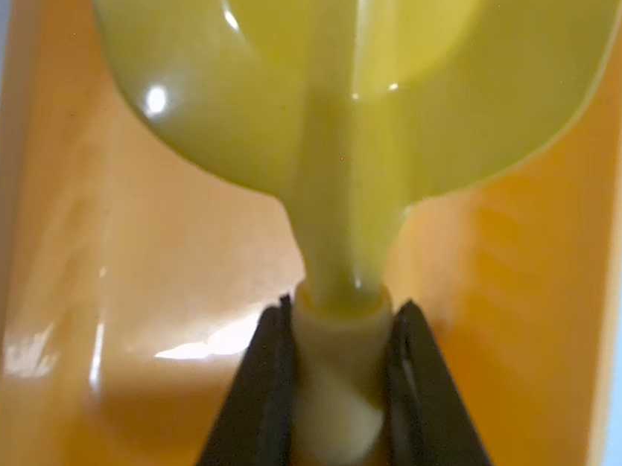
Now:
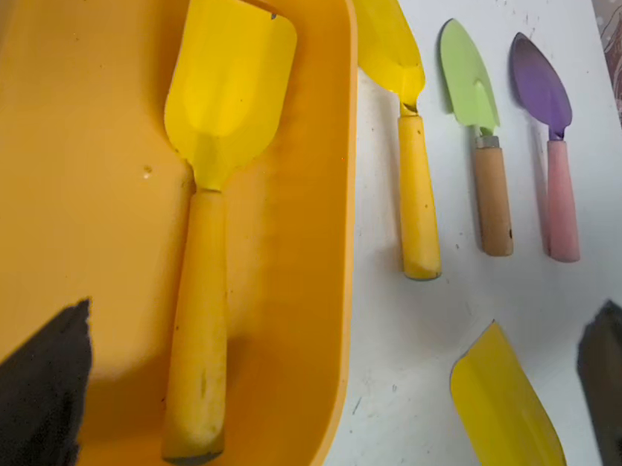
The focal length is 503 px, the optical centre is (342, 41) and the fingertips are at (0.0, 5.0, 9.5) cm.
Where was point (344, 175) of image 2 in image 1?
[613, 167]
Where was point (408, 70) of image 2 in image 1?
out of view
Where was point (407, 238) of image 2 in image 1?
out of view
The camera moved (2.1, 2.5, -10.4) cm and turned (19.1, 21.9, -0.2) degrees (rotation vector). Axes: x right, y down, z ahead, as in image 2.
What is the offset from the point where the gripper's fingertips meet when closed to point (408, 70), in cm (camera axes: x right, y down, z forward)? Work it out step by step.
Same point in image 1: out of view, so can't triangulate
Depth by eye ≈ 35.8 cm
Right of the camera ≈ 4.7 cm
Down from the camera ≈ 1.9 cm
Offset = (right, down, depth) − fingertips = (4.7, 1.9, 35.8) − (0.0, 5.0, 9.5) = (4.7, -3.1, 26.3) cm
Between the fingers? no
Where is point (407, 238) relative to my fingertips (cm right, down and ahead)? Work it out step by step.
Same point in image 1: out of view, so can't triangulate
Depth by eye ≈ 33.5 cm
Right of the camera ≈ 4.3 cm
Down from the camera ≈ 12.3 cm
Offset = (right, down, depth) − fingertips = (4.3, 12.3, 33.5) − (0.0, 5.0, 9.5) = (4.3, 7.3, 24.0) cm
Between the fingers? no
